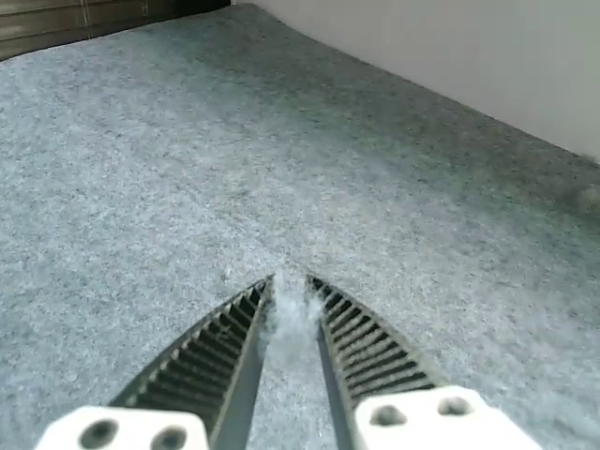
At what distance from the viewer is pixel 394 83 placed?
49.6 cm

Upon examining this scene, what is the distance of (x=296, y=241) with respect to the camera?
0.283 m

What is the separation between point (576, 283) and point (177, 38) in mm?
458

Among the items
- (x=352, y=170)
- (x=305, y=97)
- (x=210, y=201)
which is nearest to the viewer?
(x=210, y=201)

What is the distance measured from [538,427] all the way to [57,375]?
23.7 centimetres

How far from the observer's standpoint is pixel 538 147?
0.438 m

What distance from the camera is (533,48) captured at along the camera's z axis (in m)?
0.396

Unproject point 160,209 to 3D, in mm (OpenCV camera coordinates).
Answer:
(-93, -9, 284)

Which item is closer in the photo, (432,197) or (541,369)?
(541,369)

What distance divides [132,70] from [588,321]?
0.432m

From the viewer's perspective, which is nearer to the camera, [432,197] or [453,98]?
[432,197]

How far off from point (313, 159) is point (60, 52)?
0.281m

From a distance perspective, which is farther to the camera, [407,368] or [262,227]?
[262,227]

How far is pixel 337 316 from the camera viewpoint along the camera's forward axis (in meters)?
0.113

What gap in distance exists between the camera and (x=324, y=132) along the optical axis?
1.276ft

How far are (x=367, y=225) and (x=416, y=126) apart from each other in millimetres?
171

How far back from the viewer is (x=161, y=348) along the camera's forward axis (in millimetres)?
214

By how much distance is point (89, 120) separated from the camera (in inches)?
13.52

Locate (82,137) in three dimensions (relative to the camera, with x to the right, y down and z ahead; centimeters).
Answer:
(-16.7, -6.5, 32.7)

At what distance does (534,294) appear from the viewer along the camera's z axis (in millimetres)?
284

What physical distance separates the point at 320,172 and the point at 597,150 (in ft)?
0.897

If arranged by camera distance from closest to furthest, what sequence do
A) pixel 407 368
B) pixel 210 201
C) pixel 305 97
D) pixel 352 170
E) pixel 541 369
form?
pixel 407 368
pixel 541 369
pixel 210 201
pixel 352 170
pixel 305 97

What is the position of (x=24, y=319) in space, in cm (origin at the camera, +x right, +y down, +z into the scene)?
(-13.8, 4.9, 21.4)
